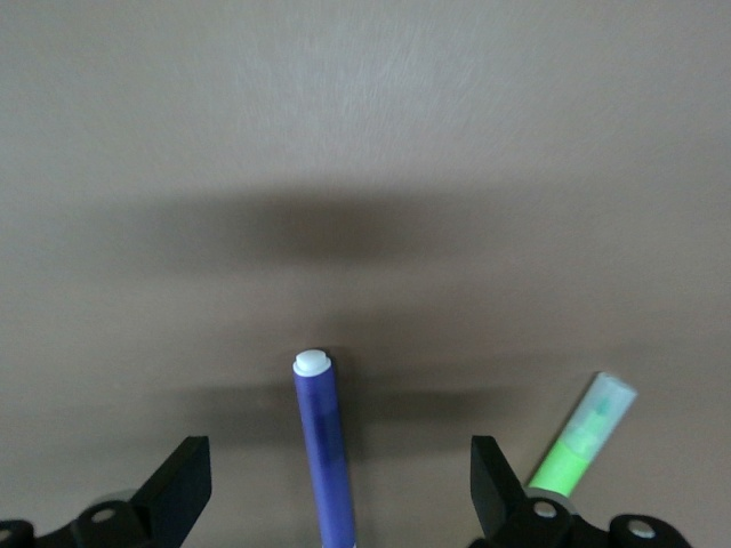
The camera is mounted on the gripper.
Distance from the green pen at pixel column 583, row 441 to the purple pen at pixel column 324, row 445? 111 mm
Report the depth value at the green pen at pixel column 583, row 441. 189 mm
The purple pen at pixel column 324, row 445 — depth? 186 mm
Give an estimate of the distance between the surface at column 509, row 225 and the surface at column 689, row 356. 101 mm
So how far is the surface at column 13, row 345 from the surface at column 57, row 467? 59 mm
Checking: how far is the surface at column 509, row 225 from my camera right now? 171 mm
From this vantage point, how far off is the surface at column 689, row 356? 189 mm
